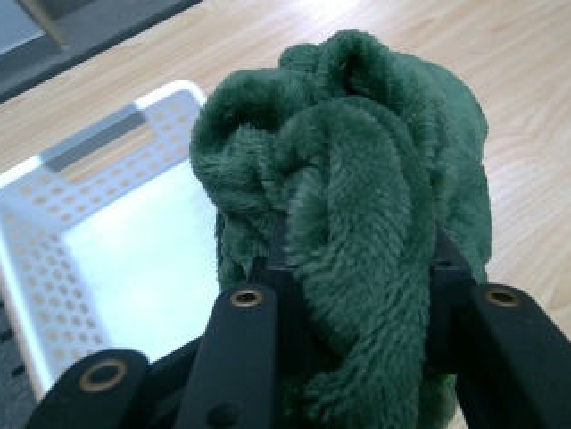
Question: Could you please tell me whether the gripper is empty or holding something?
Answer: Holding something

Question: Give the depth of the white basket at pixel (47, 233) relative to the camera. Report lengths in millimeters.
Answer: About 330 mm

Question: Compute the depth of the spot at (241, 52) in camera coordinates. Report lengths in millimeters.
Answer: About 416 mm

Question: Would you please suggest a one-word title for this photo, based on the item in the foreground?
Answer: Cloth

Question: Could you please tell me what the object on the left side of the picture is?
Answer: It is a white basket with small holes in its sides.

